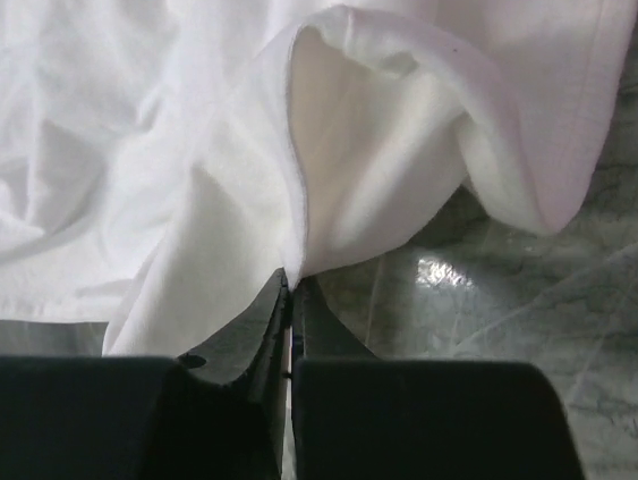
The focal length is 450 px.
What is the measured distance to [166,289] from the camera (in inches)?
6.61

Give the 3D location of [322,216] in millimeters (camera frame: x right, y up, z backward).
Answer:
(1, 7, -134)

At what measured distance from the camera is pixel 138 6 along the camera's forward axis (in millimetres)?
218

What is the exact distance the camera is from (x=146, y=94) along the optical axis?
0.236m

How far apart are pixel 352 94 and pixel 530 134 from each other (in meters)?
0.051

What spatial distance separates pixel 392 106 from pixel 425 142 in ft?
0.046

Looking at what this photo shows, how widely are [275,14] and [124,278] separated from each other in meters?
0.189

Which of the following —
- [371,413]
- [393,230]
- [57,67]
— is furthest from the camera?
[57,67]

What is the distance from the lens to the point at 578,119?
120 mm

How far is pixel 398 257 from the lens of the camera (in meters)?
0.171

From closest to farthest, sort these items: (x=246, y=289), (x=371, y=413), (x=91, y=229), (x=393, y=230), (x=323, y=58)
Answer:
(x=371, y=413)
(x=323, y=58)
(x=393, y=230)
(x=246, y=289)
(x=91, y=229)

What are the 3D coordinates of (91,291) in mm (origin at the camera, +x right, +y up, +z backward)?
(-154, -34, -298)

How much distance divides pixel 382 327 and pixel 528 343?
5.6 centimetres

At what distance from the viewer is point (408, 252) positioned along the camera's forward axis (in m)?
0.168

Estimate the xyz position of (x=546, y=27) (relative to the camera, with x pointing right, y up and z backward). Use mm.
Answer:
(62, 58, -120)

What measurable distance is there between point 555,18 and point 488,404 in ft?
0.405

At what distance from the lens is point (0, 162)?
1.016 feet

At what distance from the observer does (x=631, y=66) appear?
0.374 ft

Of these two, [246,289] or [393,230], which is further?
[246,289]

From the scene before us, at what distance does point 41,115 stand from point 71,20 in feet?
0.197

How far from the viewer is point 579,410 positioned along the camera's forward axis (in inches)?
5.67

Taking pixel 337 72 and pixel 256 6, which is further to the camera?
pixel 256 6

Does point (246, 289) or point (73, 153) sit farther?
point (73, 153)
